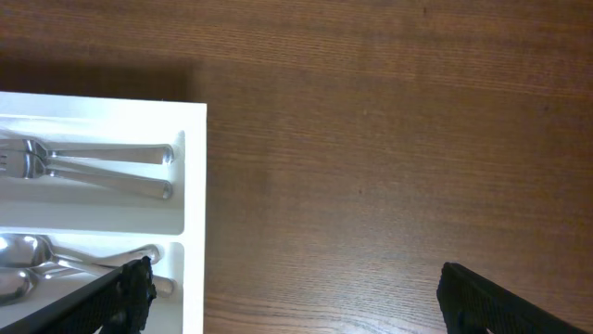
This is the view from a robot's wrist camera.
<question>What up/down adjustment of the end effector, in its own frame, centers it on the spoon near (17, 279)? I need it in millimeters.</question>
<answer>Down: 159 millimeters</answer>
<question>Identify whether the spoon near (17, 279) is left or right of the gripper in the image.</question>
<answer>Left</answer>
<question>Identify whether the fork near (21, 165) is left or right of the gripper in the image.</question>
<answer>Left</answer>
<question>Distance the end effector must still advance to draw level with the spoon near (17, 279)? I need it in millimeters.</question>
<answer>Roughly 153 millimeters</answer>
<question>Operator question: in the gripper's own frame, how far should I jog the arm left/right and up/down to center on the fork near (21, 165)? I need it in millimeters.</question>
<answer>Left: 272 millimeters; down: 52 millimeters</answer>
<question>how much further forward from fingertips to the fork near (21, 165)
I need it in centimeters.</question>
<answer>Roughly 19.6 centimeters</answer>
